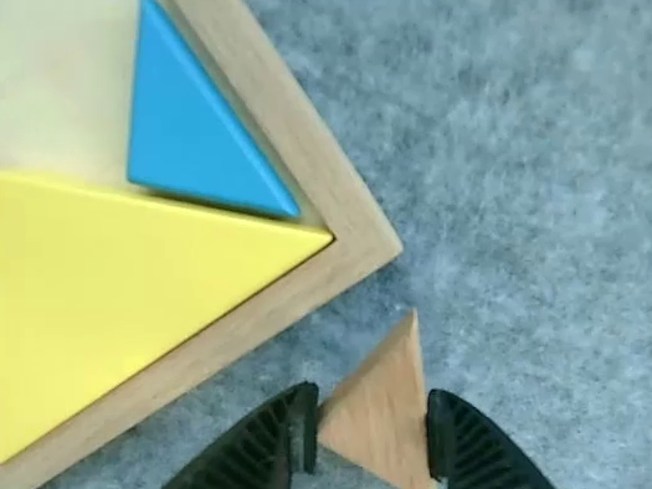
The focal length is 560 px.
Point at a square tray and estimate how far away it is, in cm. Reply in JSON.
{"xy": [350, 235], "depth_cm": 11.5}
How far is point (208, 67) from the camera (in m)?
0.11
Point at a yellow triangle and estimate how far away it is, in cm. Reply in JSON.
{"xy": [114, 286], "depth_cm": 11.8}
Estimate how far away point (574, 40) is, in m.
0.11
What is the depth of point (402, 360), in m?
0.11
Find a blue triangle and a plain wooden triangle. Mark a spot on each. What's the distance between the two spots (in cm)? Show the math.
Blue triangle: pixel (188, 123), depth ≈ 10.8 cm
Plain wooden triangle: pixel (381, 416), depth ≈ 11.2 cm
Gap across the image ≈ 6.8 cm
Depth gap = 11.2 - 10.8 = 0.4 cm
Total distance = √(gap across the image² + depth gap²) = √(6.8² + 0.4²) = 6.8 cm
